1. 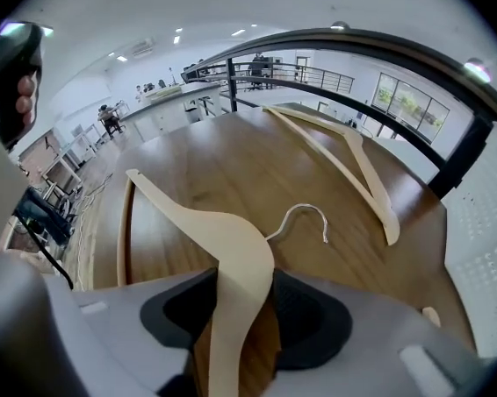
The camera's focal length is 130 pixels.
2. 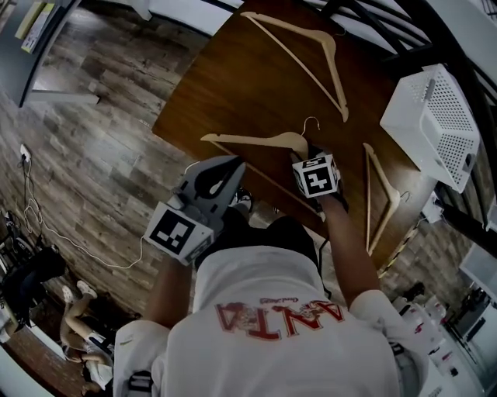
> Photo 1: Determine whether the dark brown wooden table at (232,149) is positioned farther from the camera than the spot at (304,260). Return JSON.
{"result": true}
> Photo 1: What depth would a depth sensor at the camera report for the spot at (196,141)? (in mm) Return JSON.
{"result_mm": 275}
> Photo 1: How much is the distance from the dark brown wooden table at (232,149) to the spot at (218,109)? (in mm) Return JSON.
{"result_mm": 1072}
